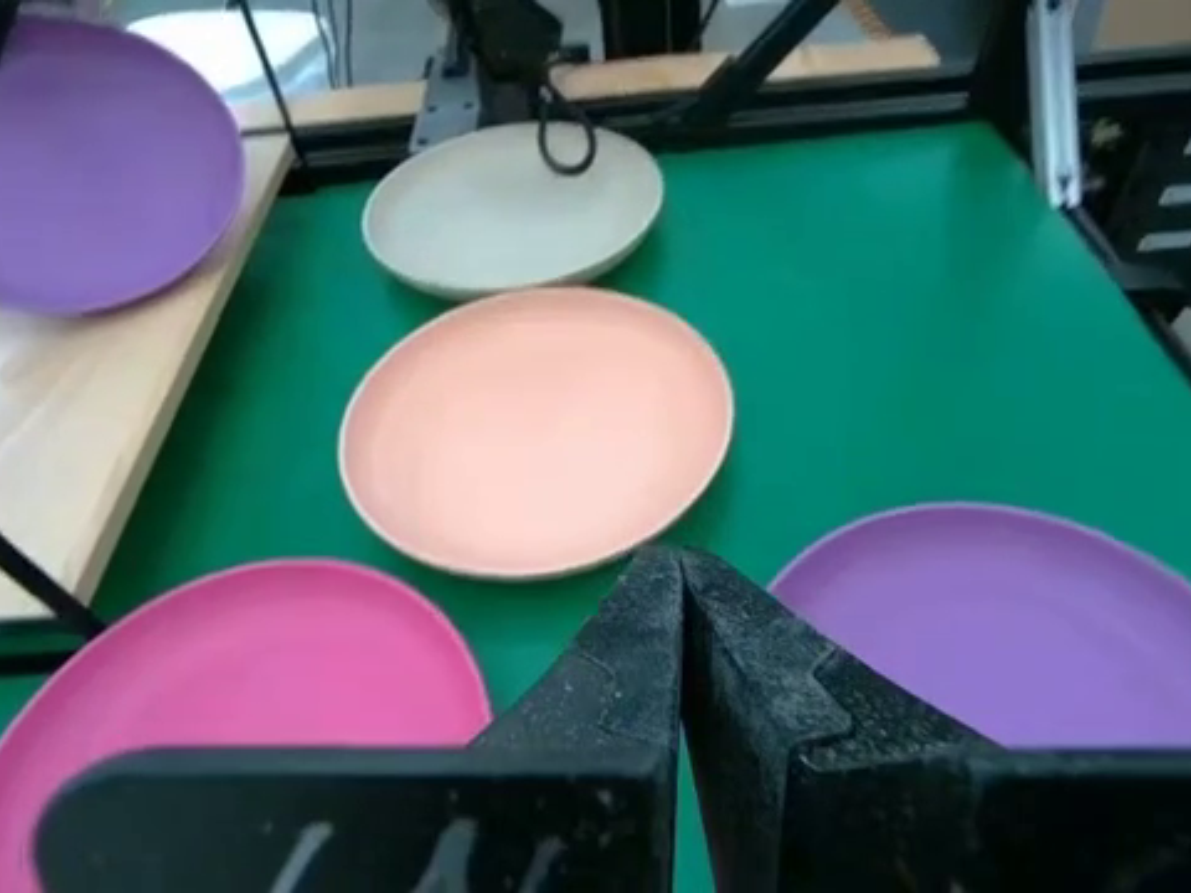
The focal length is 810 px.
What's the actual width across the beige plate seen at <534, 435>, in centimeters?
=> 19.3 centimeters
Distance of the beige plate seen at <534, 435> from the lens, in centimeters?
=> 41.8 centimeters
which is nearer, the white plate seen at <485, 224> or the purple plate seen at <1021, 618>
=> the purple plate
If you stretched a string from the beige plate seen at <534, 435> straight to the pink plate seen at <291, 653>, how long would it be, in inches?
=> 6.1 inches
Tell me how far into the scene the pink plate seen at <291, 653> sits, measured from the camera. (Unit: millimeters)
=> 346 millimeters
